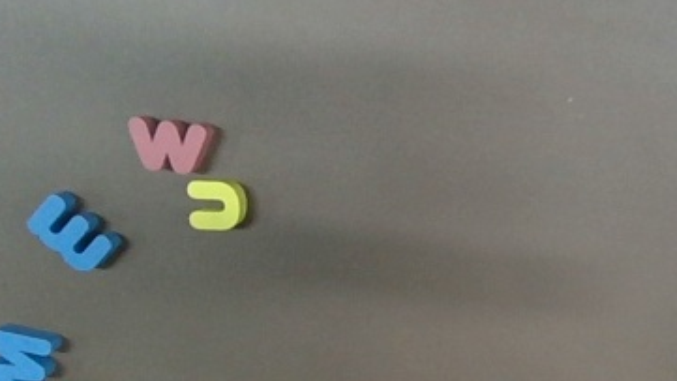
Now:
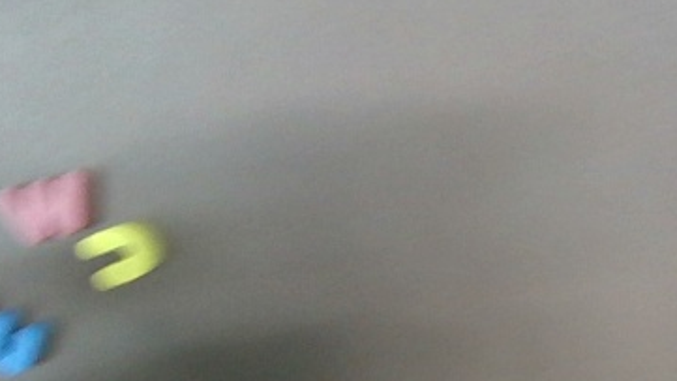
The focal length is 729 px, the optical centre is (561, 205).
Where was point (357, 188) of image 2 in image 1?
[434, 227]
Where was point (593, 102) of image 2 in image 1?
[653, 231]
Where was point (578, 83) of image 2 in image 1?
[647, 212]
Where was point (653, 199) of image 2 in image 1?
[669, 325]
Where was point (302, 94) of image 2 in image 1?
[422, 136]
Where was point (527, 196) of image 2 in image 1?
[570, 285]
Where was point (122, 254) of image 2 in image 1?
[215, 205]
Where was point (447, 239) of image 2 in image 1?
[490, 294]
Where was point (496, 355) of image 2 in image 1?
out of view
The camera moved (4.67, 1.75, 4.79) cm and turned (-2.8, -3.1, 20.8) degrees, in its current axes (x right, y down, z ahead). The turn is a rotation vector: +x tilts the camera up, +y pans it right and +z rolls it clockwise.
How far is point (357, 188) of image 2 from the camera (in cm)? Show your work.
Same point in image 1: (434, 227)
Lens distortion: small
With the camera's turn undone = (434, 227) rotated by (2.8, 3.1, -20.8) degrees = (483, 228)
Shift in x = 483 - 357 = 126 px
Pixels from centre = 483 - 561 = -78 px
Depth = (focal length * move right - pixels from centre * move ahead) / shift = (729 * 4.67 - (-78) * 4.79) / 126 = (3404.43 - (-373.62)) / 126 = 3778.05 / 126 = 30.0 cm
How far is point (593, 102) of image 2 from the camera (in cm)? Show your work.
Same point in image 1: (653, 231)
Lens distortion: small
With the camera's turn undone = (653, 231) rotated by (2.8, 3.1, -20.8) degrees = (689, 154)
Shift in x = 689 - 593 = 96 px
Pixels from centre = 689 - 561 = 128 px
Depth = (focal length * move right - pixels from centre * move ahead) / shift = (729 * 4.67 - 128 * 4.79) / 96 = (3404.43 - 613.12) / 96 = 2791.31 / 96 = 29.1 cm
